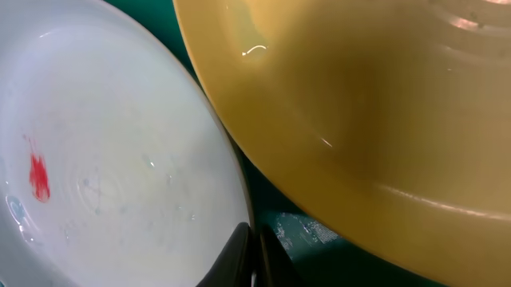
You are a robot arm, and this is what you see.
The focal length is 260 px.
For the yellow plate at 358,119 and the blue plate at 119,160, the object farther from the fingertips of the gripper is the blue plate.
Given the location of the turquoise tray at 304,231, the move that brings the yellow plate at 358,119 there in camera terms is 14 millimeters left, 45 millimeters down and 20 millimeters forward.
